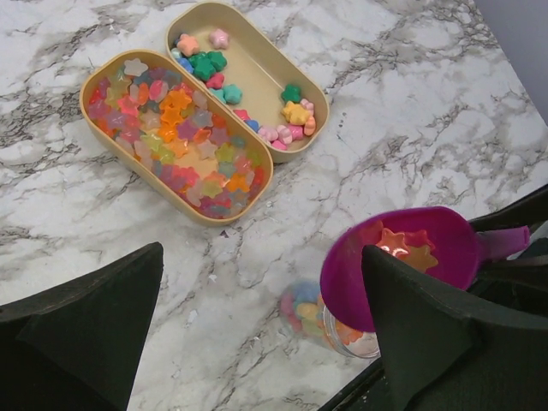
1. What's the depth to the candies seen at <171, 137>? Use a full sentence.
The candies seen at <171, 137> lies at roughly 345 mm from the camera.
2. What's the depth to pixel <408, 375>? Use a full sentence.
Pixel <408, 375> lies at roughly 97 mm from the camera.
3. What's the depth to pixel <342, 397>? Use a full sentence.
Pixel <342, 397> lies at roughly 362 mm from the camera.
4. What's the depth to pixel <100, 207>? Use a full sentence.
Pixel <100, 207> lies at roughly 322 mm from the camera.
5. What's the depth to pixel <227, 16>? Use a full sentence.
Pixel <227, 16> lies at roughly 376 mm from the camera.
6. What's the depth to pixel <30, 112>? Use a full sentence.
Pixel <30, 112> lies at roughly 319 mm from the camera.
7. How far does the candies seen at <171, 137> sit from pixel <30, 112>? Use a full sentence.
The 3D distance between pixel <30, 112> and the candies seen at <171, 137> comes to 133 mm.
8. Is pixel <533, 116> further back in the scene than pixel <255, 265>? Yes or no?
Yes.
